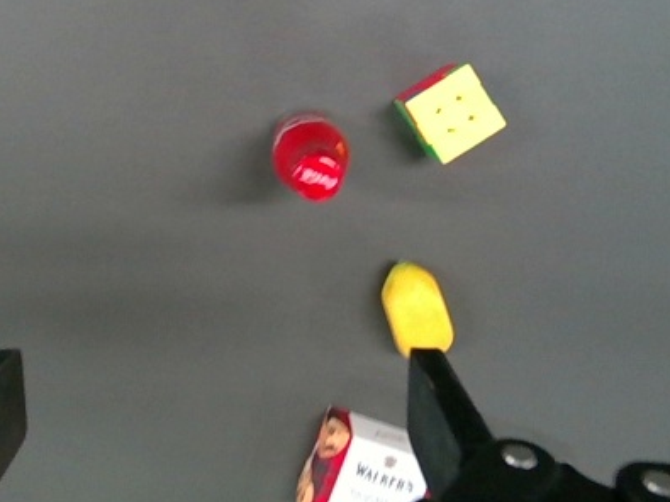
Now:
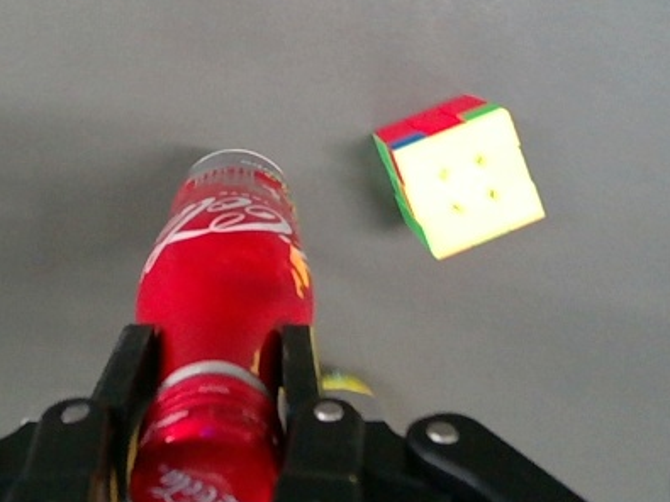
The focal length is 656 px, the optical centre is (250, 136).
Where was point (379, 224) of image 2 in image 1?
[408, 159]
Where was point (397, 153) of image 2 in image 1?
[408, 104]
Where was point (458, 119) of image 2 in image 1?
[442, 76]
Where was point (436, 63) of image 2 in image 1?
[425, 47]
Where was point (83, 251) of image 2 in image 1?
[222, 209]
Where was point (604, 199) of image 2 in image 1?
[557, 115]
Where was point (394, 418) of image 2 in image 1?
[446, 290]
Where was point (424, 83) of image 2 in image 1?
[420, 61]
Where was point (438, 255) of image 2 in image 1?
[444, 161]
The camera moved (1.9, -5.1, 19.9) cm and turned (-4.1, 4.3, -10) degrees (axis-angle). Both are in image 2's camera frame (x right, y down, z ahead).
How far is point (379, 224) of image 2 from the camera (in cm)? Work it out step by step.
Same point in image 1: (408, 159)
Lens distortion: small
Corrected for the turn = (408, 159) rotated by (4.1, -4.3, 10) degrees = (355, 135)
Parallax in y = 135 - 224 = -89 px
Pixels from centre = 135 - 136 = -1 px
Depth = (focal length · move down - pixels from centre · move ahead) / parallax = (656 · (-5.1) - (-1) · 19.9) / (-89) = (-3345.6 - (-19.9)) / (-89) = -3325.7 / (-89) = 37.4 cm
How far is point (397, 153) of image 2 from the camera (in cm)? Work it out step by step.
Same point in image 1: (408, 104)
Lens distortion: small
Corrected for the turn = (408, 104) rotated by (4.1, -4.3, 10) degrees = (365, 81)
Parallax in y = 81 - 153 = -72 px
Pixels from centre = 81 - 136 = -55 px
Depth = (focal length · move down - pixels from centre · move ahead) / parallax = (656 · (-5.1) - (-55) · 19.9) / (-72) = (-3345.6 - (-1094.5)) / (-72) = -2251.1 / (-72) = 31.3 cm
